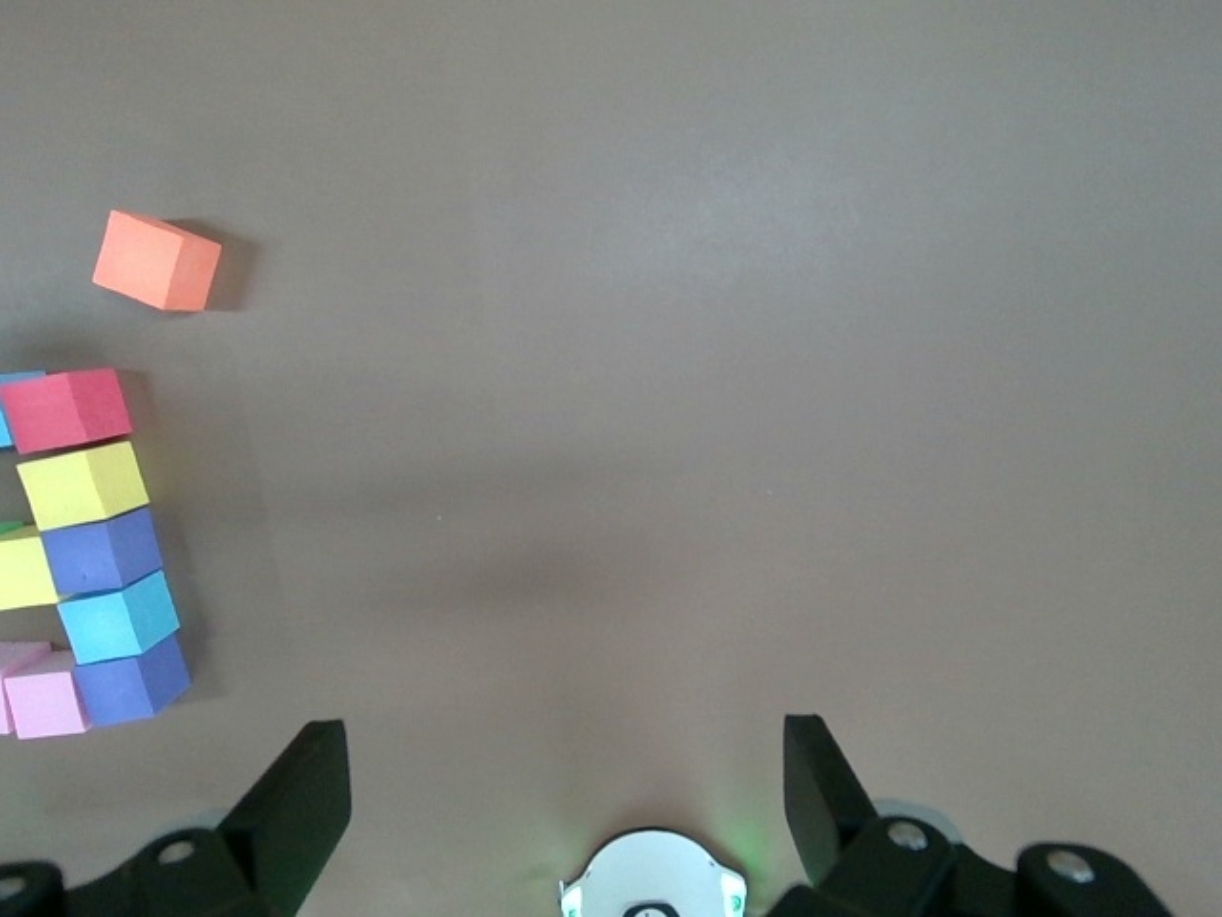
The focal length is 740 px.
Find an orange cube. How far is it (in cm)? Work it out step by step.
Position in the image: (159, 260)
Endpoints: (145, 304), (168, 225)
Apparent size = sqrt((168 - 145)^2 + (304 - 225)^2) = 82 px
Physical size: about 6.6 cm
Distance from the camera = focal length * physical size / apparent size = 740 * 6.6 / 82 = 59.6 cm
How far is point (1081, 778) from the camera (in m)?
0.73
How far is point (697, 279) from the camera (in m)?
0.65
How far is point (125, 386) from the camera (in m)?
0.67
